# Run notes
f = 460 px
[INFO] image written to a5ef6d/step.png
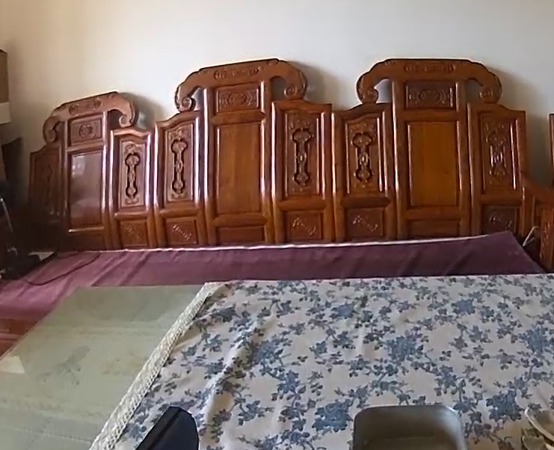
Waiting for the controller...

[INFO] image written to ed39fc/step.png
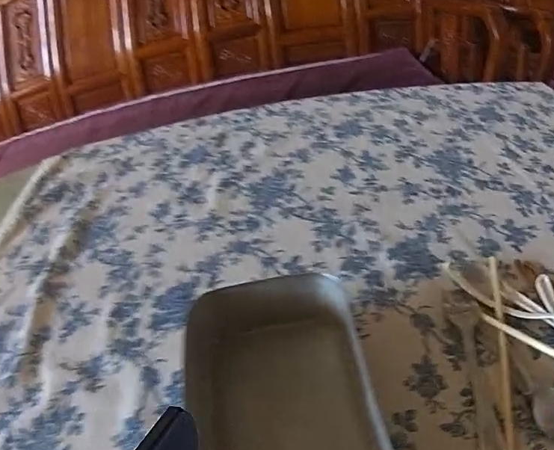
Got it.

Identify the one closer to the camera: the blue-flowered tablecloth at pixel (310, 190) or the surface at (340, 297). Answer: surface at (340, 297)
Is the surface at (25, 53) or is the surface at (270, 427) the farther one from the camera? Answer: surface at (25, 53)
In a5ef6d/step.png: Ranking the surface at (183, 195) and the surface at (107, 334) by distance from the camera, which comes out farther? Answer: surface at (183, 195)
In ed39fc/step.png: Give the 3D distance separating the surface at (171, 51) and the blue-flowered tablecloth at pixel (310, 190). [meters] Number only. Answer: 1.01
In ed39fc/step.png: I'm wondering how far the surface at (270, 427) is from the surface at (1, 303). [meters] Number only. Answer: 0.38
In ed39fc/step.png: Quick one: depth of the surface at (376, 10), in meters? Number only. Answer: 1.29
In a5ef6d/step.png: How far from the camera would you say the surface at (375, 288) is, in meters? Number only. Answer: 0.94
